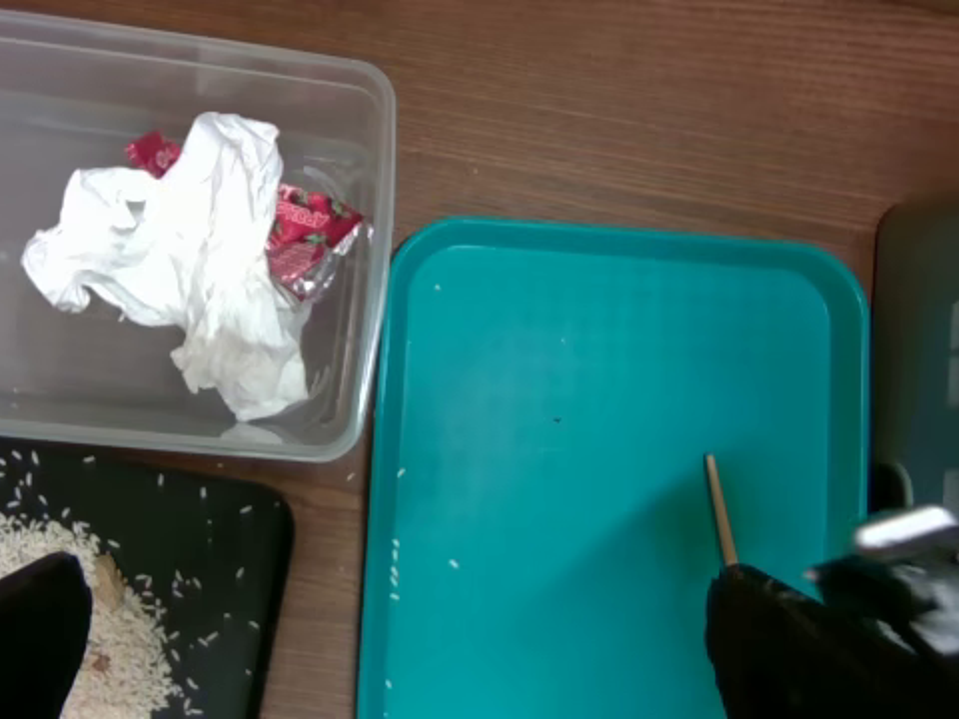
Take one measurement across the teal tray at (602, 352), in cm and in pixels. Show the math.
Actual size ≈ 30.3 cm
Edges: (373, 466), (862, 494)
Size in pixels = √((862 − 373)² + (494 − 466)²) = 490 px
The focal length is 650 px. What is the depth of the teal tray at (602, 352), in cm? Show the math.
Depth = focal length × actual size / size in pixels = 650 × 30.3 / 490 = 40.2 cm
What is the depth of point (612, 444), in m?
0.399
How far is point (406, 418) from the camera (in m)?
0.391
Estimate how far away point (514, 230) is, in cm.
39.5
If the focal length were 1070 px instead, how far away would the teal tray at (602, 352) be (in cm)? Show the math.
Depth = focal length × actual size / size in pixels = 1070 × 30.3 / 490 = 66.2 cm
